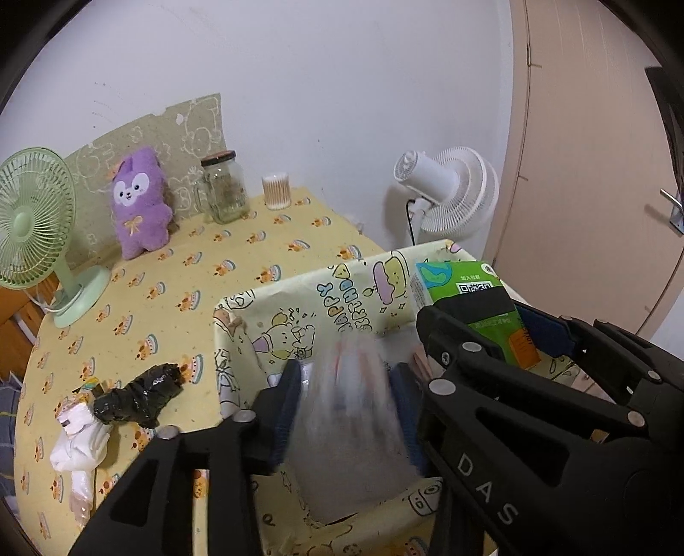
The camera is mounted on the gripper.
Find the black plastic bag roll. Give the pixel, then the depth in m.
(x=137, y=398), 0.171 meters
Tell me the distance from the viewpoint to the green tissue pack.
About 0.123 meters.
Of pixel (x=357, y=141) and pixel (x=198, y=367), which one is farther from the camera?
Pixel (x=357, y=141).
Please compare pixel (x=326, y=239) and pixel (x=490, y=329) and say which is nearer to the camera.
Pixel (x=490, y=329).
